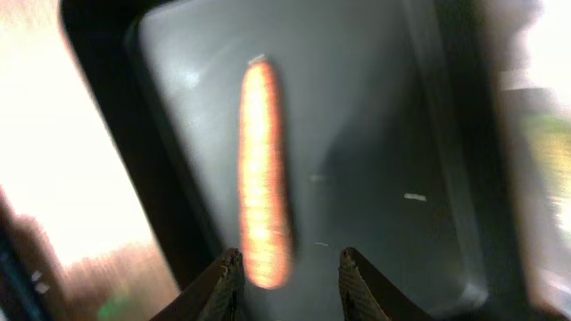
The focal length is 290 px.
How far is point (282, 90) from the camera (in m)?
0.173
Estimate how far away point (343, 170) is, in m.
0.183
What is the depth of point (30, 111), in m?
0.172
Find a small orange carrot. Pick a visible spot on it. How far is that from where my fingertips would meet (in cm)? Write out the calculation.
Where the fingertips would meet: pixel (284, 263), depth ≈ 9.5 cm
Small orange carrot: pixel (264, 222), depth ≈ 16.4 cm
Forward = object depth - fingertip depth = 16.4 - 9.5 = 6.9 cm
Right of the fingertips ≈ -1.2 cm
Down from the fingertips ≈ 0.1 cm
Straight-line distance = √(forward² + right² + down²) = √(6.9² + (-1.2)² + 0.1²) = 7.0 cm
